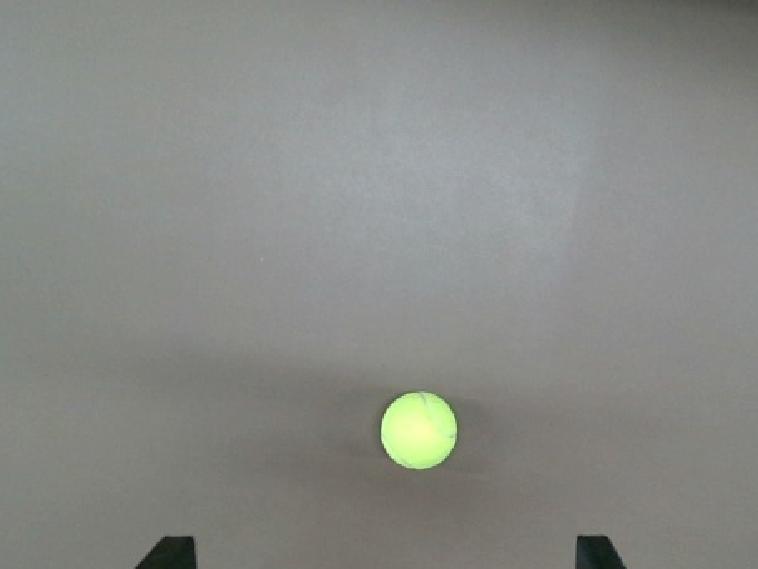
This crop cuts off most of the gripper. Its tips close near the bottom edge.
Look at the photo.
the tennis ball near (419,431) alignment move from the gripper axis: 0.1 inches to the right, then 3.0 inches down.
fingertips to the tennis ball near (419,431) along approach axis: 14.6 inches.
